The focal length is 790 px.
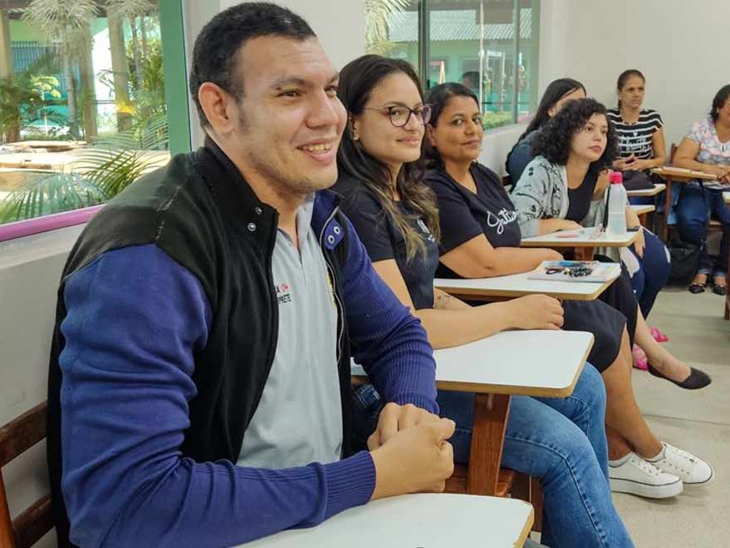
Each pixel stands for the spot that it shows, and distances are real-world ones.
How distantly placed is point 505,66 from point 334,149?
188 inches

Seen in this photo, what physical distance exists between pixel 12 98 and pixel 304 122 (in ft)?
2.28

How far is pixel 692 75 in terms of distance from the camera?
6.18 meters

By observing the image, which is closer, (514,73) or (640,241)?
(640,241)

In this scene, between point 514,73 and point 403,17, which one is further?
point 514,73

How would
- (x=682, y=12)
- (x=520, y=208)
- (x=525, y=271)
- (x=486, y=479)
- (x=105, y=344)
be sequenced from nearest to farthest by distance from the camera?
(x=105, y=344) < (x=486, y=479) < (x=525, y=271) < (x=520, y=208) < (x=682, y=12)

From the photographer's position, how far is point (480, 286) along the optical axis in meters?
2.18

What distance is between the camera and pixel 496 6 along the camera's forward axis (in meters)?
5.41

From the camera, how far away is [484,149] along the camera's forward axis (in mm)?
4413

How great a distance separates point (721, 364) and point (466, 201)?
5.81 ft

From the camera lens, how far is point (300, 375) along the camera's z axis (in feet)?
3.61

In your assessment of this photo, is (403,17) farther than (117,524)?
Yes

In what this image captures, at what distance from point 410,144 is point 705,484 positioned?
1.39 m

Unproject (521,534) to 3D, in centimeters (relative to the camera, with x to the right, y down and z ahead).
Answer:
(18, 30, 90)

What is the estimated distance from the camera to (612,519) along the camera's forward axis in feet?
4.89

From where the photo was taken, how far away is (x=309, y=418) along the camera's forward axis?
113cm

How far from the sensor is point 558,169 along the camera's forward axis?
10.8 feet

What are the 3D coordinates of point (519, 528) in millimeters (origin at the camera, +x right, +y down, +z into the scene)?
(178, 293, 914)

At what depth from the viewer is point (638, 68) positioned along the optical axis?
6308 mm

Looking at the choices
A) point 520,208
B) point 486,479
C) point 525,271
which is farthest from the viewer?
point 520,208

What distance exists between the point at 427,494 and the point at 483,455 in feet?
1.47

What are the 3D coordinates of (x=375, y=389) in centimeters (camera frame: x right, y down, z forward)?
(2, 21, 142)

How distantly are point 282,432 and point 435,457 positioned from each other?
0.22 metres
